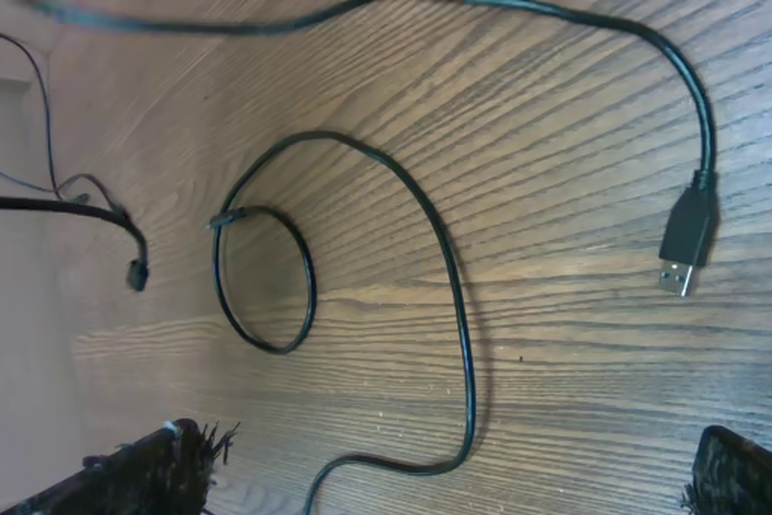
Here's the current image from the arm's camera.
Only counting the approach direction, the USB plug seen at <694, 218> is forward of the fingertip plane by 0.11m.
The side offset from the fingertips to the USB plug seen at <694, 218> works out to 0.09m to the right.
